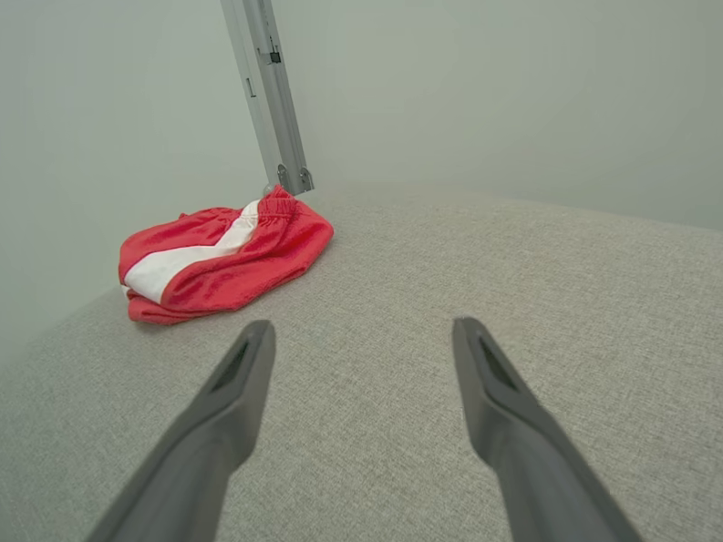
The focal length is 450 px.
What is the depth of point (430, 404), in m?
0.246
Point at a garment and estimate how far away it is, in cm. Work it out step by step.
Location: (203, 262)
Edges: (126, 286), (330, 225)
Size in the image = sqrt((330 - 126)**2 + (286 - 225)**2) = 213 px
True size ~ 18.3 cm
Distance from the camera = focal length * true size / size in the image = 450 * 18.3 / 213 = 38.7 cm
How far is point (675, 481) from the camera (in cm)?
18.7
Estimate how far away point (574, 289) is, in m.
0.305
